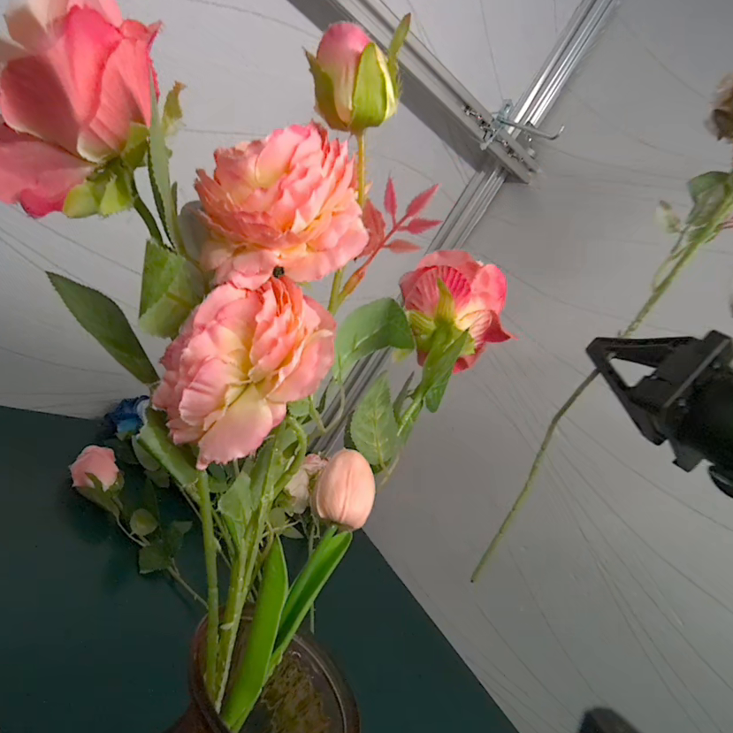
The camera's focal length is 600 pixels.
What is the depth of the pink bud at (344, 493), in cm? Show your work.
Physical span ≈ 3.9 cm
Edge pixels: (334, 523), (358, 453)
Span in pixels = sqrt((358 - 334)^2 + (523 - 453)^2) = 74 px
Distance = focal length * physical span / span in pixels = 600 * 3.9 / 74 = 31.6 cm
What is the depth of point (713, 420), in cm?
38.8
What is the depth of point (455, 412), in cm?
95.1
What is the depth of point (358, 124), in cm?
21.3
